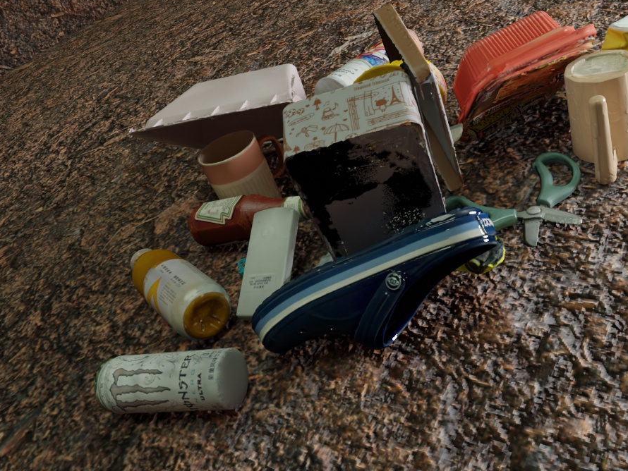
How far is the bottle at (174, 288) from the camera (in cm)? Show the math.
Opposite edges: (139, 250), (221, 331)
Physical size across the view ≈ 13.6 cm
Apparent size = √((221 - 139)² + (331 - 250)²) = 115 px
Focal length ≈ 650 px
Distance from the camera = focal length · physical size / apparent size = 650 · 13.6 / 115 = 76.9 cm
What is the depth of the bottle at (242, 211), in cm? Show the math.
Opposite edges: (189, 228), (304, 205)
Physical size across the view ≈ 14.9 cm
Apparent size = √((304 - 189)² + (228 - 205)²) = 117 px
Distance from the camera = focal length · physical size / apparent size = 650 · 14.9 / 117 = 82.8 cm
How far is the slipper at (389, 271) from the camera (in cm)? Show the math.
Opposite edges: (261, 343), (496, 240)
Physical size across the view ≈ 24.6 cm
Apparent size = √((496 - 261)² + (343 - 240)²) = 257 px
Distance from the camera = focal length · physical size / apparent size = 650 · 24.6 / 257 = 62.2 cm
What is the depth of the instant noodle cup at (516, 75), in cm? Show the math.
Opposite edges: (457, 119), (596, 31)
Physical size across the view ≈ 20.6 cm
Apparent size = √((596 - 457)² + (119 - 31)²) = 165 px
Distance from the camera = focal length · physical size / apparent size = 650 · 20.6 / 165 = 81.2 cm
